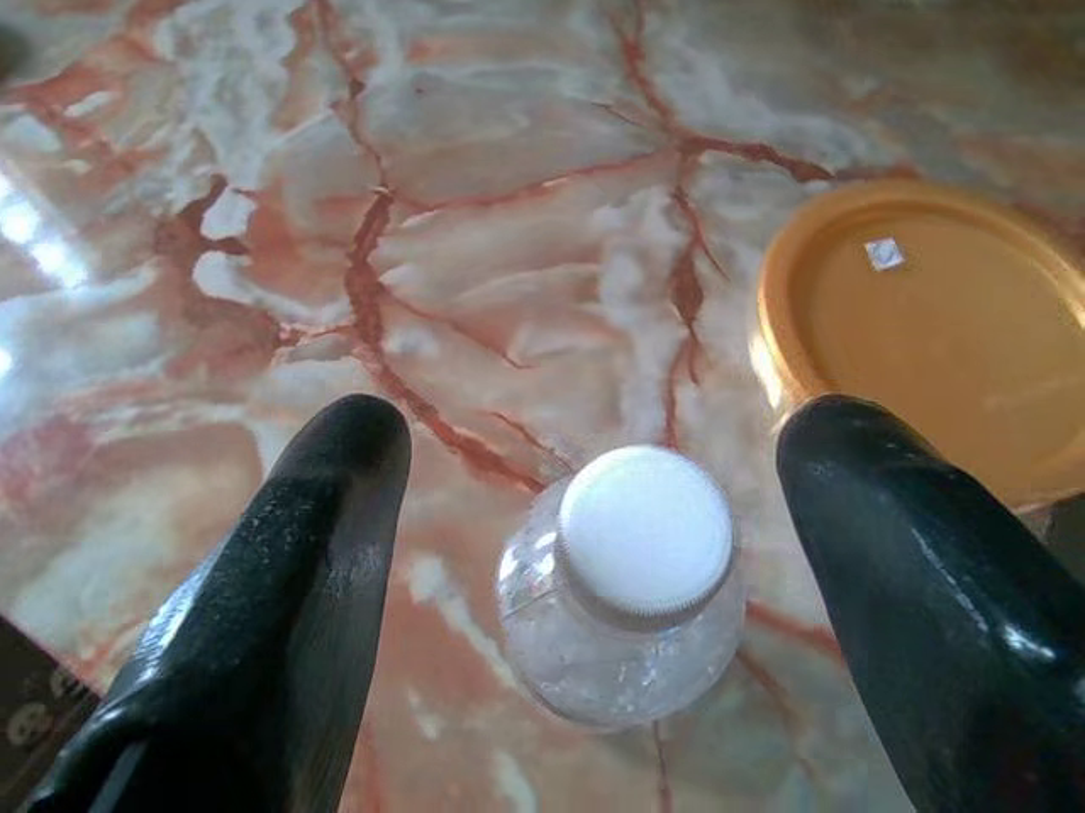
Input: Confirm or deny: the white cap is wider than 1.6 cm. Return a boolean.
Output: True
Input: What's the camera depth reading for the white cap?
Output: Close to 11 cm.
